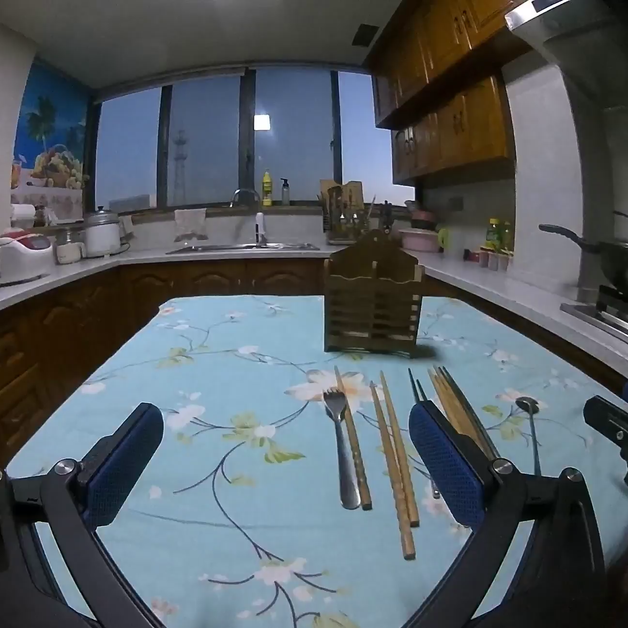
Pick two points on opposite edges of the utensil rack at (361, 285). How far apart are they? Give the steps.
True span ≈ 14.3 cm
Edges: (324, 289), (422, 294)
Apparent span = √((422 − 324)² + (294 − 289)²) = 98 px
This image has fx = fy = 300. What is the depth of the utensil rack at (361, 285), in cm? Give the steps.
Depth = focal length × true span ÷ apparent span = 300 × 14.3 ÷ 98 = 43.8 cm
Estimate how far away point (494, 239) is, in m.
1.144
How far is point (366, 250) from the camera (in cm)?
45.9
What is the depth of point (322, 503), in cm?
18.9
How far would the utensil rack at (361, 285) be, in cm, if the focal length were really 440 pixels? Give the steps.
Depth = focal length × true span ÷ apparent span = 440 × 14.3 ÷ 98 = 64.2 cm
